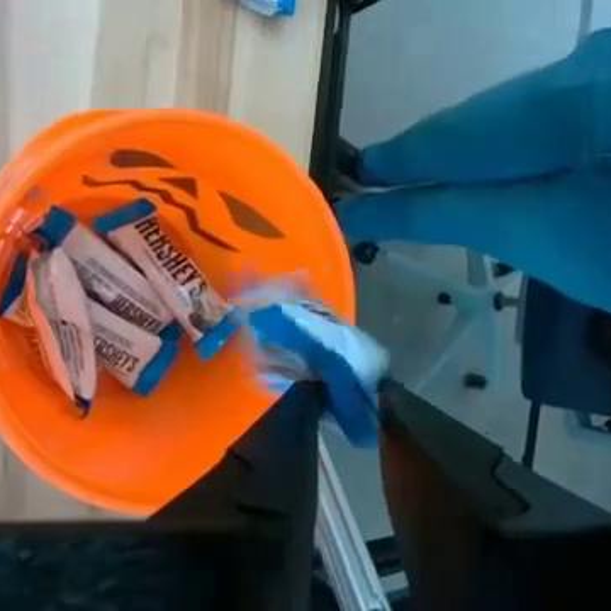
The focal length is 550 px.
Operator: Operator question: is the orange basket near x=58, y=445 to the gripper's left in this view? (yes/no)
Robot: yes
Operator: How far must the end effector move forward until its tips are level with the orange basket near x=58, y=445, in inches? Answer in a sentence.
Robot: The along-axis distance from the fingertips to the orange basket near x=58, y=445 works out to 2.6 inches.
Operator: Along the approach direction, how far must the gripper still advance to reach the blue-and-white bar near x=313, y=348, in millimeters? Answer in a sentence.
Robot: The approach-axis offset between the TCP and the blue-and-white bar near x=313, y=348 is 8 millimeters.
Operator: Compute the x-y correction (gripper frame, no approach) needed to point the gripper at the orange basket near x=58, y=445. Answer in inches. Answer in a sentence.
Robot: To center the orange basket near x=58, y=445 on the tool axis, the gripper moves 3.7 inches left and 2.1 inches down.
